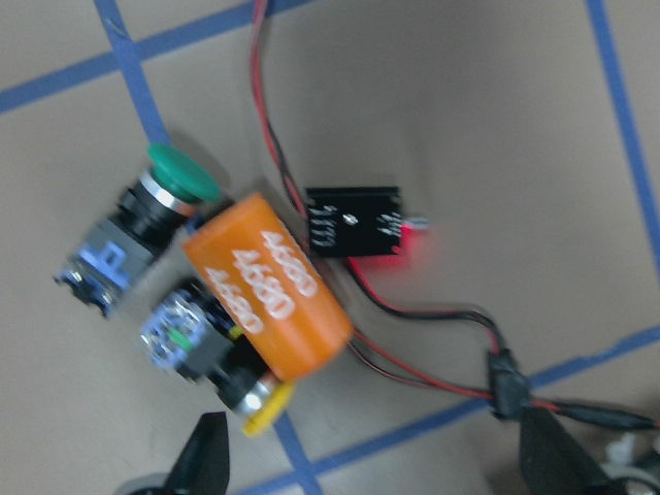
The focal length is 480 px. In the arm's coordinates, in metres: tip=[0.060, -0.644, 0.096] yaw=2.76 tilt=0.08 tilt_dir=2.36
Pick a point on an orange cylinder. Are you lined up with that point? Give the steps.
Orange cylinder: at (245, 255)
Spot straight below the gripper: (347, 347)
Error right in the picture ≈ -0.047 m
Error up in the picture ≈ 0.047 m
Picture right, in the arm's axes = (cos(yaw), sin(yaw)) = (cos(2.76), sin(2.76)) = (-0.928, 0.372)
Picture up, in the arm's axes = (-sin(yaw), cos(yaw)) = (-0.372, -0.928)
Move = error right × picture right + error up × picture up = -0.047 × (-0.928, 0.372) + 0.047 × (-0.372, -0.928) = (0.026, -0.061) m
Goal = tip + move = (0.060, -0.644) + (0.026, -0.061) = (0.086, -0.705) m
Length of the move = √(0.026² + (-0.061)²) = 0.066 m
Lined up (within 0.02 m)? 0.066 ≥ 0.02, so no
